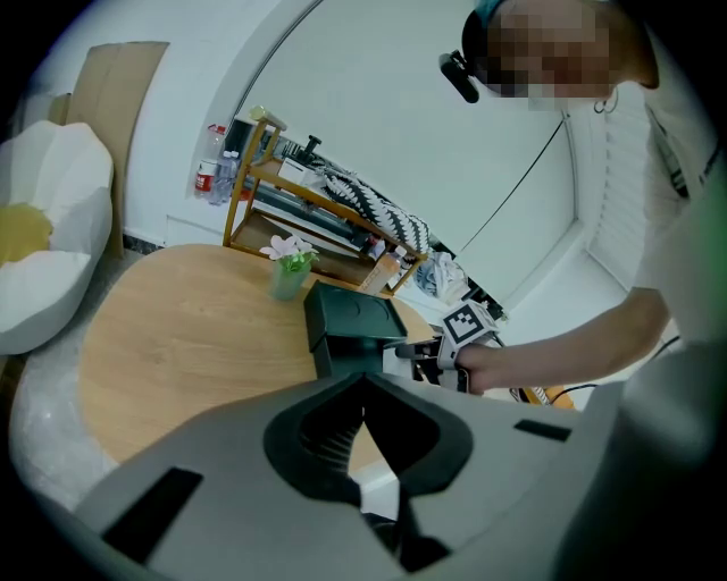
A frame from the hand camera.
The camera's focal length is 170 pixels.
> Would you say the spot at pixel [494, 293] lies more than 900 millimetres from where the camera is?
yes
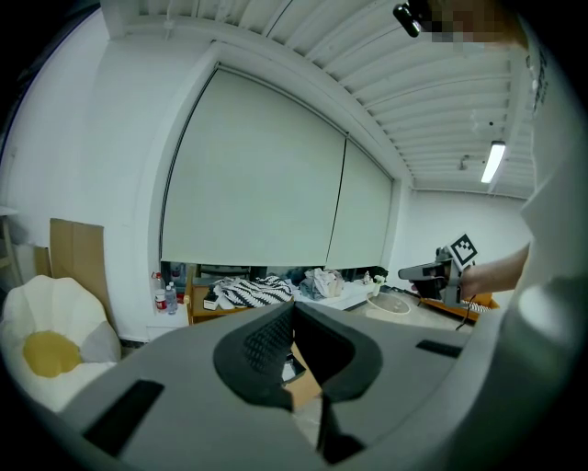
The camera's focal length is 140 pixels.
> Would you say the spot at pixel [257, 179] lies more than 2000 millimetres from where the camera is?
no
